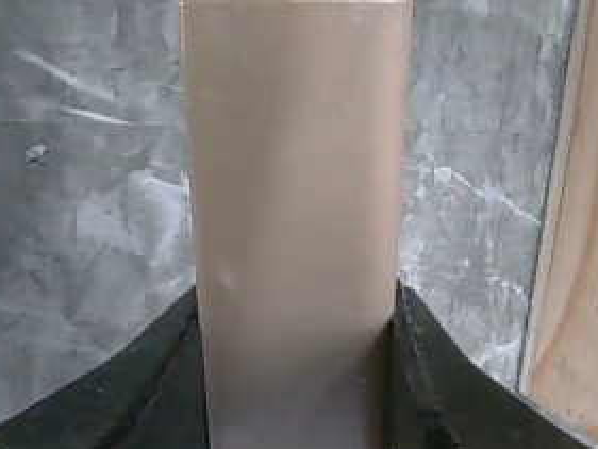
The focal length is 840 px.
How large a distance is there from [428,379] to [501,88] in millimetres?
185

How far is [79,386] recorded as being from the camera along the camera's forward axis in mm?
97

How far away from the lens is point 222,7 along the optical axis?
0.096m

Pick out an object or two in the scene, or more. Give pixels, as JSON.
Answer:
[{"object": "hanger", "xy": [290, 162]}]

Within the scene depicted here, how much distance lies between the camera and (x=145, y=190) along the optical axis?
0.679ft

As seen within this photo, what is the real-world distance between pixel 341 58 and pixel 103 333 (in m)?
0.135

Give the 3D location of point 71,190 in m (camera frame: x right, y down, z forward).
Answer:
(-0.053, -0.008, 0.196)

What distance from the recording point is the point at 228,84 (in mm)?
101

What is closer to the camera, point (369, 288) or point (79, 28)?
point (369, 288)

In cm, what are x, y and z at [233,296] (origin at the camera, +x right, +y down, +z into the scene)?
(-0.9, 1.0, 11.7)

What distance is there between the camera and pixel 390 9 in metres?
0.098

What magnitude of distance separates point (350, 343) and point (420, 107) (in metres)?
0.141

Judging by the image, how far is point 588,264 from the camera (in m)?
0.286

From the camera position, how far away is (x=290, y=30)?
9.7cm

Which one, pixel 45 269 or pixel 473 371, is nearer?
pixel 473 371

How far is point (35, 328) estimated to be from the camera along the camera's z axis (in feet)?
0.666

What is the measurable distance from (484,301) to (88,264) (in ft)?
0.492

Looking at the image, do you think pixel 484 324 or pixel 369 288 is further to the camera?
pixel 484 324
